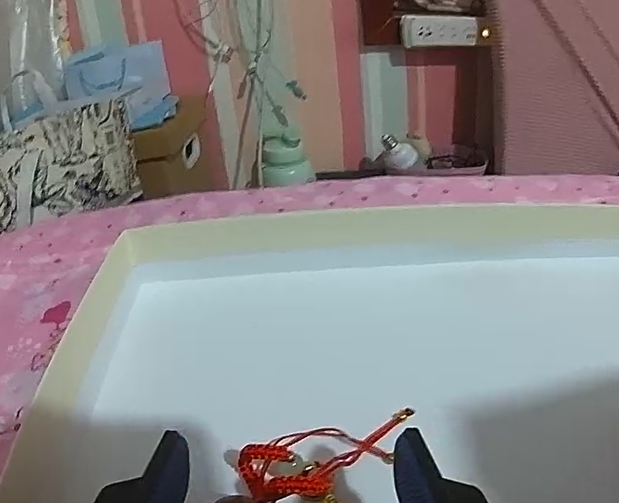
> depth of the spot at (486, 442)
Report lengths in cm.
15.7 cm.
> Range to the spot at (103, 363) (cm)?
19.9 cm.
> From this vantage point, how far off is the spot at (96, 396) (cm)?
18.6 cm.
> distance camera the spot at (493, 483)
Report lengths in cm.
14.2 cm.
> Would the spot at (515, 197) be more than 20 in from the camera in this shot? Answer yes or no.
No.
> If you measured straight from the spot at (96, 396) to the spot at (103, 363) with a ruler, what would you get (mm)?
17 mm.
